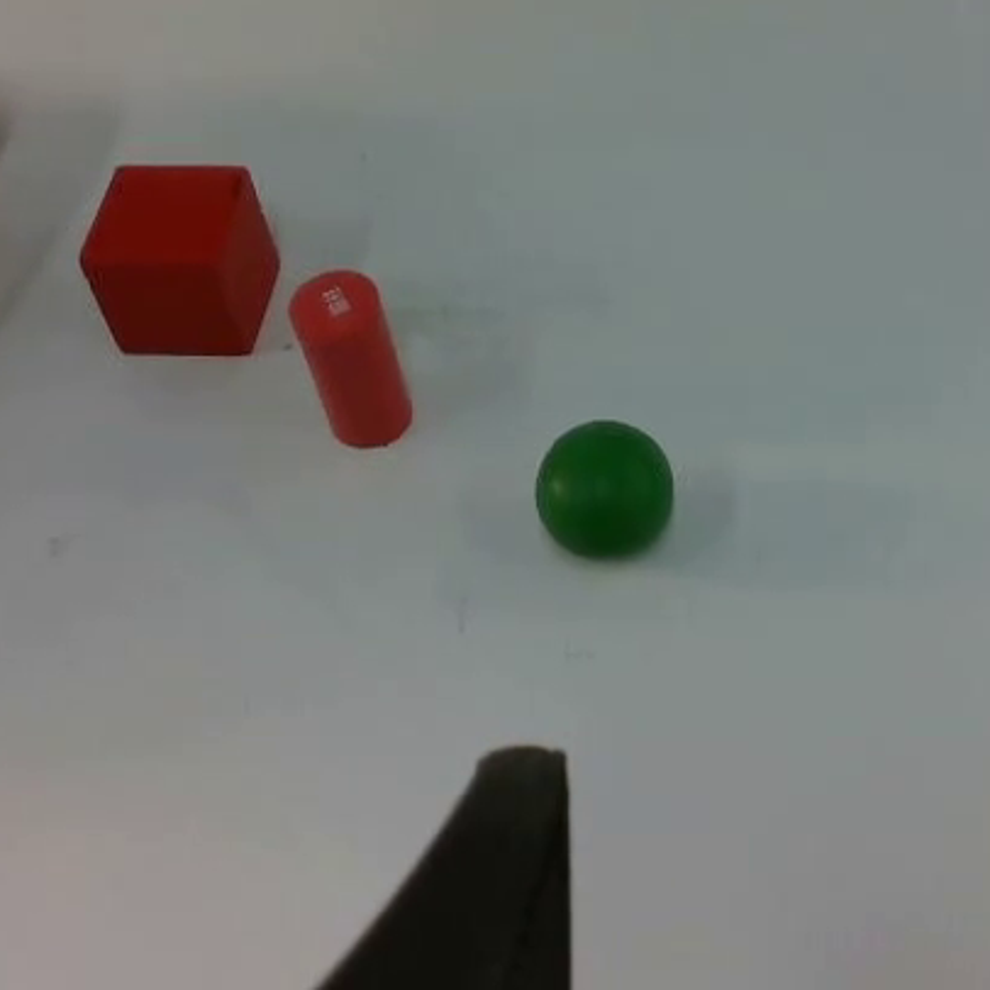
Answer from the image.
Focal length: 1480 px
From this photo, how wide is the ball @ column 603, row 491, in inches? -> 1.7 inches, roughly.
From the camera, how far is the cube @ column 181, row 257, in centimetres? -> About 50.5 centimetres.
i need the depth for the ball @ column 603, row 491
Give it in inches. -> Around 17.8 inches.
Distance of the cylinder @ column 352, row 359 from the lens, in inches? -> The camera is 18.8 inches from the cylinder @ column 352, row 359.
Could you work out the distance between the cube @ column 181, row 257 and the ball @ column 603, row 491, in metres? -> ~0.171 metres
